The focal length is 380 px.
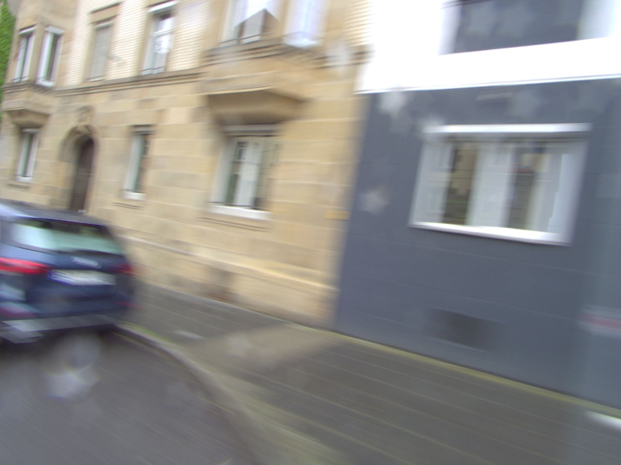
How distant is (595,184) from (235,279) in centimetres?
606

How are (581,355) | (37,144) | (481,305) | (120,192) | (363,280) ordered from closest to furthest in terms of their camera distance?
(581,355)
(481,305)
(363,280)
(120,192)
(37,144)

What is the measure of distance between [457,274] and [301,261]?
2710 mm

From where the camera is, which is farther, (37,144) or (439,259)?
(37,144)

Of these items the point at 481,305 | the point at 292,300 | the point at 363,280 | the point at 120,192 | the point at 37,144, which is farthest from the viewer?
the point at 37,144

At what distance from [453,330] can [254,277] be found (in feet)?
12.2

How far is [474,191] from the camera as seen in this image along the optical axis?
9.74 metres

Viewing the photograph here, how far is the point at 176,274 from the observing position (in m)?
8.71

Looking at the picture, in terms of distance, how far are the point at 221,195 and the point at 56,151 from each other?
749 centimetres

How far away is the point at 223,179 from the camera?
8.76 metres

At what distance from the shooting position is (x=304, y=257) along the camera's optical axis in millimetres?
7058

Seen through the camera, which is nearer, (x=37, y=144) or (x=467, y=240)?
(x=467, y=240)

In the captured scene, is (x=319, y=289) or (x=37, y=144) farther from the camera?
(x=37, y=144)

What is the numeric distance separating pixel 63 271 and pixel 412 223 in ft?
15.6

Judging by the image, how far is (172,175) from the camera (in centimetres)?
930

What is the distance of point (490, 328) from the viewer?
5.52 meters

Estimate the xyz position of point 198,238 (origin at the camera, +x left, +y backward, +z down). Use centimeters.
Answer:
(254, -856, 14)

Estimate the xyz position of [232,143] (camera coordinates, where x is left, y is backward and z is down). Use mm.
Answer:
(1862, -9090, -2023)

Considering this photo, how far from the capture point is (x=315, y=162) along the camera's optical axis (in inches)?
284

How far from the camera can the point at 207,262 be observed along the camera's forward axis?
8.24 meters

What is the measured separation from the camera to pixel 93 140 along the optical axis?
11.5m

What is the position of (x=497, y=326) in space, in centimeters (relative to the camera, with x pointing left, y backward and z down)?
(-256, -531, 125)

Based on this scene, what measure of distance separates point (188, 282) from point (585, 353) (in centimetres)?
717
